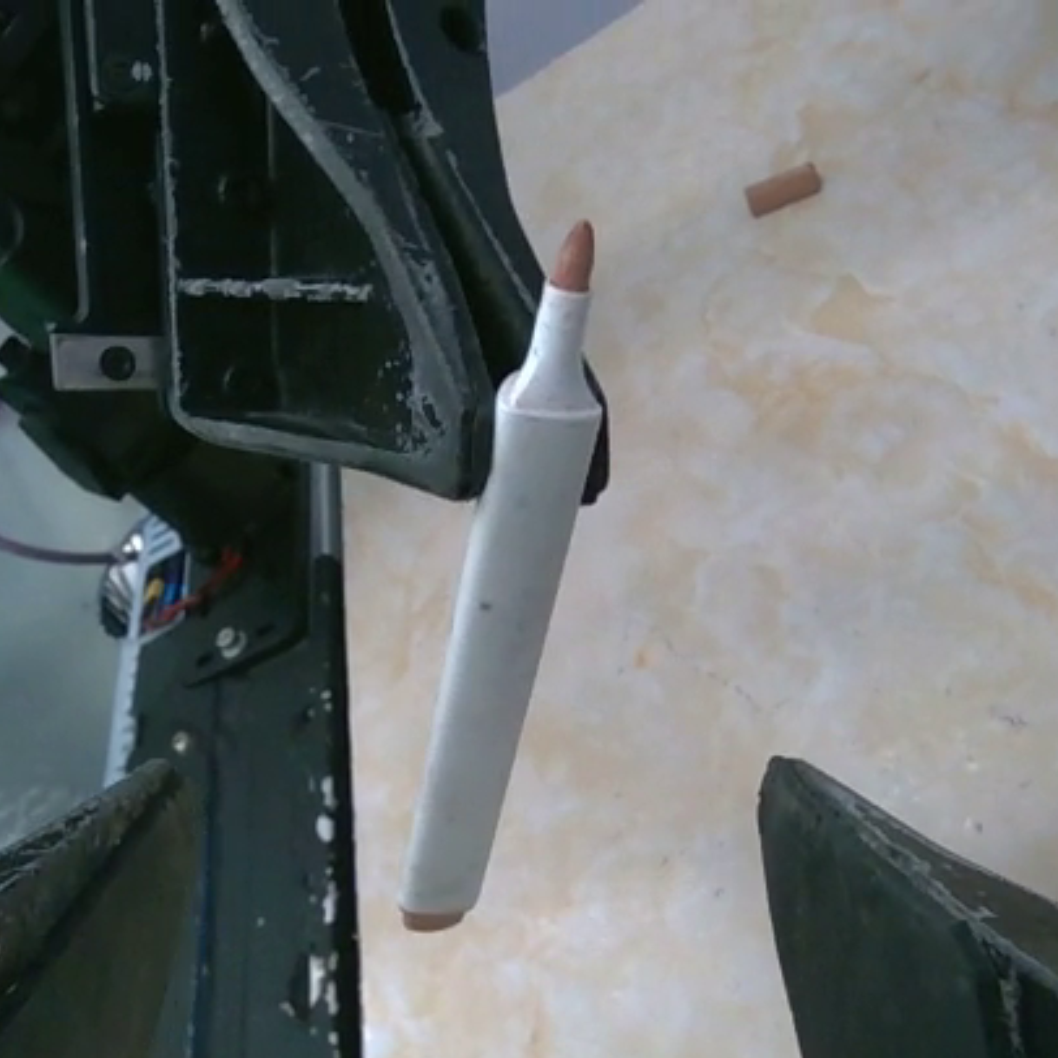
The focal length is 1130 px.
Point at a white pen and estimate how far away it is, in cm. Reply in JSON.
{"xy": [543, 410], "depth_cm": 12.9}
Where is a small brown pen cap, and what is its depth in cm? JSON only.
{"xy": [796, 183], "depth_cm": 48.0}
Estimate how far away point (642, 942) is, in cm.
34.4
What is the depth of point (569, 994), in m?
0.35
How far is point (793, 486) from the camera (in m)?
0.41
